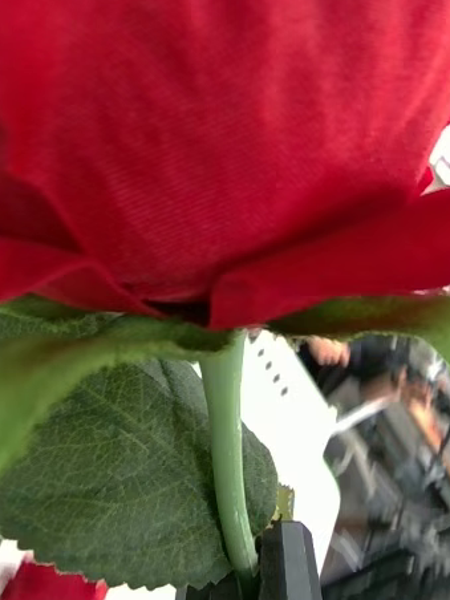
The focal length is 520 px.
<question>What's the range from the camera to the spot at pixel (311, 409), in centimeters? No need to be exact.</question>
<answer>85 centimetres.</answer>
<question>I'm wondering how far the spot at pixel (438, 566) is from the spot at pixel (355, 595). Answer in centimeters. No need to be exact.</question>
<answer>17 centimetres.</answer>
<question>Assess if the spot at pixel (425, 572) is at a larger distance from the camera than the spot at pixel (28, 598).</question>
<answer>Yes.</answer>
<question>Tell me how far into the scene the spot at pixel (355, 595) sits, measured from the camera. Answer in centimeters. No need to be exact.</question>
<answer>101 centimetres.</answer>
